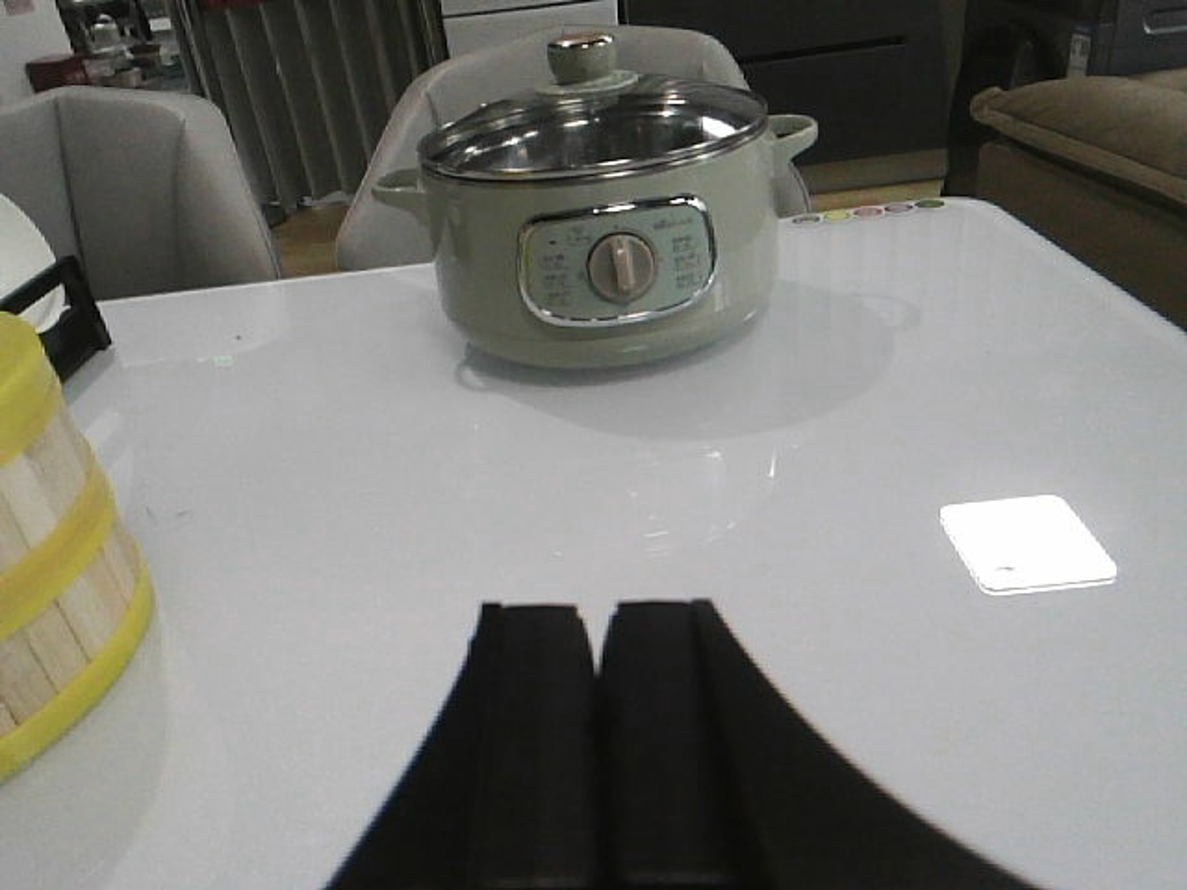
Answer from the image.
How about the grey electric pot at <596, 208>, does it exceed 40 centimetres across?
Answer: no
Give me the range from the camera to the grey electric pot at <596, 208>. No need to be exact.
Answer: The grey electric pot at <596, 208> sits about 53 centimetres away.
